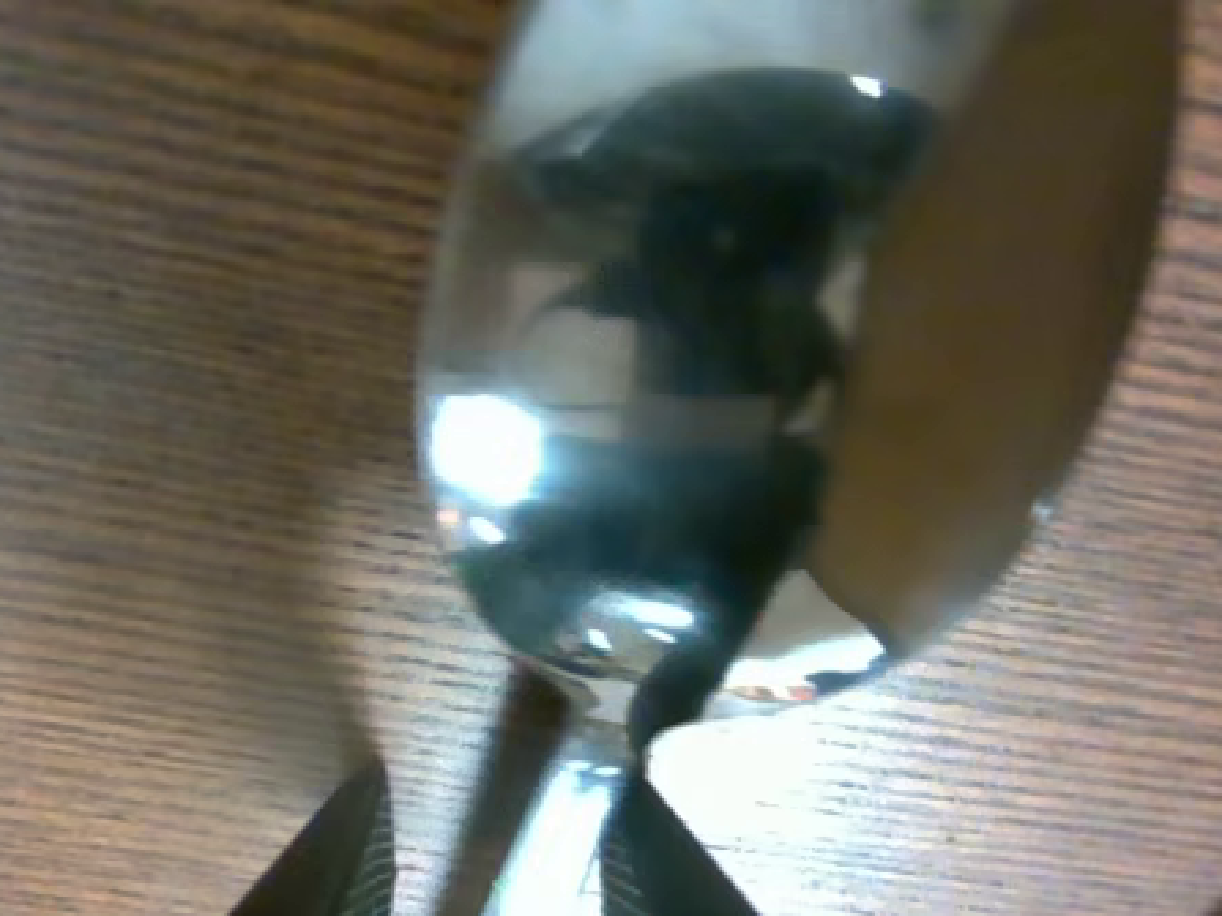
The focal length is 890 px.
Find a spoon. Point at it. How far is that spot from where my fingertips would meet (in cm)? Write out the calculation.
Where the fingertips would meet: at (484, 814), depth ≈ 9.5 cm
Spoon: at (783, 302), depth ≈ 6.2 cm
Ahead = object depth - fingertip depth = 6.2 - 9.5 = -3.3 cm
Right of the fingertips ≈ 2.1 cm
Down from the fingertips ≈ -4.8 cm
Total distance = sqrt(ahead^2 + right^2 + down^2) = sqrt((-3.3)^2 + 2.1^2 + (-4.8)^2) = 6.2 cm
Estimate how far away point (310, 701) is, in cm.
8.7
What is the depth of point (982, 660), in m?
0.084
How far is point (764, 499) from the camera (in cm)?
6.8
